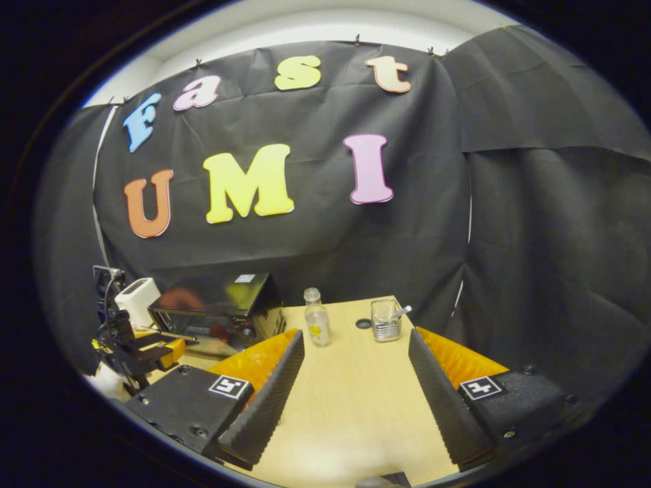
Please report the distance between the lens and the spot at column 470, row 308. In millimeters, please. about 804mm
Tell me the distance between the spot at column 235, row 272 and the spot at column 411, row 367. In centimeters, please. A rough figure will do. about 74cm
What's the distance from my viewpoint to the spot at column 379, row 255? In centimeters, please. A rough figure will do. about 84cm
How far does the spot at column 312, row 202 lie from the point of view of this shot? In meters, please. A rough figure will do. about 0.79m
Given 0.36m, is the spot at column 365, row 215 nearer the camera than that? nope
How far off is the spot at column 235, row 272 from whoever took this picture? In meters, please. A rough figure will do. about 0.83m
